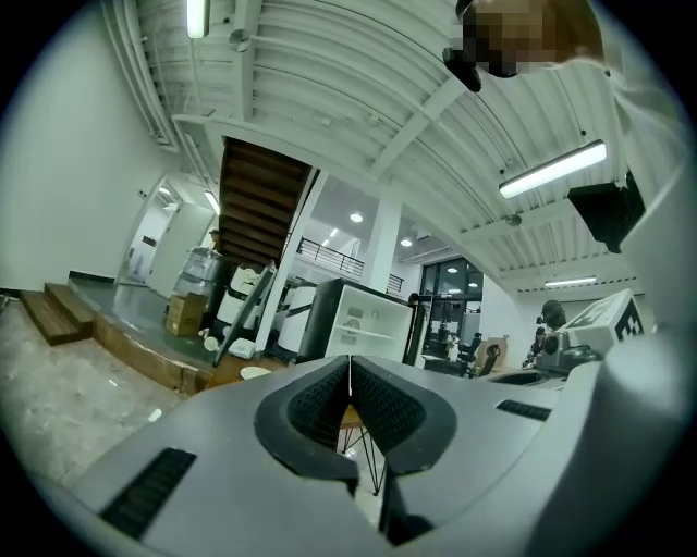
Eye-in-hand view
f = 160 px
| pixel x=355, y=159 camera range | 7.3ft |
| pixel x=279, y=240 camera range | 11.6ft |
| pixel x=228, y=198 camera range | 8.7ft |
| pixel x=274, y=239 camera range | 11.5ft |
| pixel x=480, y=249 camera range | 11.7ft |
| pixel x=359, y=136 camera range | 6.2ft |
